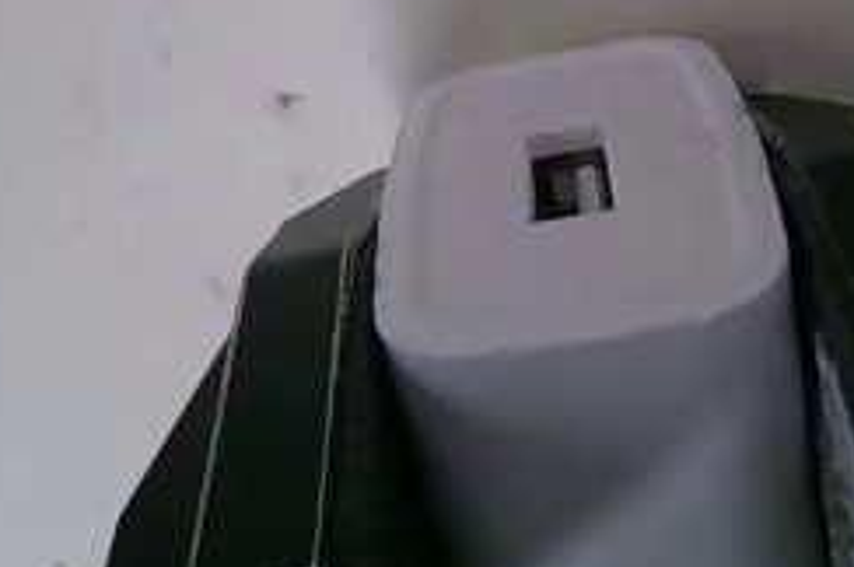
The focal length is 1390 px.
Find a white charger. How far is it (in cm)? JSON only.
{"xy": [579, 267], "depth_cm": 7.5}
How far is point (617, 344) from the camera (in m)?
0.071
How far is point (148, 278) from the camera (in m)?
0.118
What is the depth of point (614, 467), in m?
0.073
